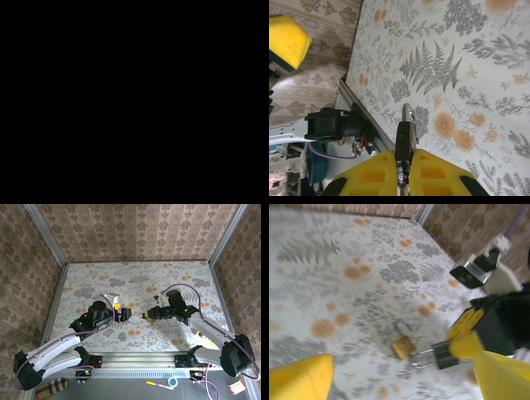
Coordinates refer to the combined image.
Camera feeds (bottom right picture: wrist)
Measured at the fingertips, my distance to the small brass padlock located at [404, 347] is 24.8 cm.
